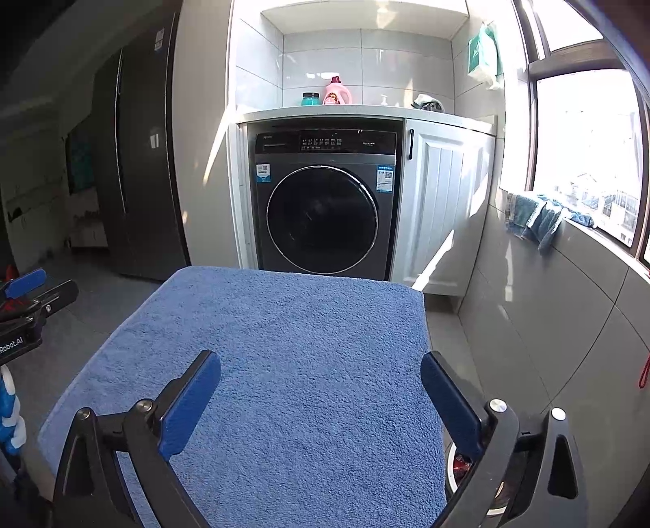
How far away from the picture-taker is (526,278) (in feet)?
1.975

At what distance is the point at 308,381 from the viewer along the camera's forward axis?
32.5 cm

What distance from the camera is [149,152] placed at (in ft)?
3.236

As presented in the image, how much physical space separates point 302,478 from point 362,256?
954 millimetres

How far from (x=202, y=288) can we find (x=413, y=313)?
45.5 cm

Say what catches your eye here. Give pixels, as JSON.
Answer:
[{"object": "bin", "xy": [461, 466]}]

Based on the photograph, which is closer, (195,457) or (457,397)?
(457,397)

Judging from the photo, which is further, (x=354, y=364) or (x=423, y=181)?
(x=423, y=181)

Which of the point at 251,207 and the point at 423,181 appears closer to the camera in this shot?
the point at 423,181

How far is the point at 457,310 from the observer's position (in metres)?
1.199

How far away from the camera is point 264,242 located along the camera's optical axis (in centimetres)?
115.3

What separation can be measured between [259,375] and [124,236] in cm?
168.4

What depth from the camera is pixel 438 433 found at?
0.802 ft

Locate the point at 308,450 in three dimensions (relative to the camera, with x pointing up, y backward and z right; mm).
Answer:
(-188, -236, -14)

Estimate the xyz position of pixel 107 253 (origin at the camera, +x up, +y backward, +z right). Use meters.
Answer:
(0.317, -1.915, -2.260)

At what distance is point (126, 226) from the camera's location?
127.9cm

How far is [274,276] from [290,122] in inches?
28.49

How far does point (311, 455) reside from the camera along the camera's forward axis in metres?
0.230
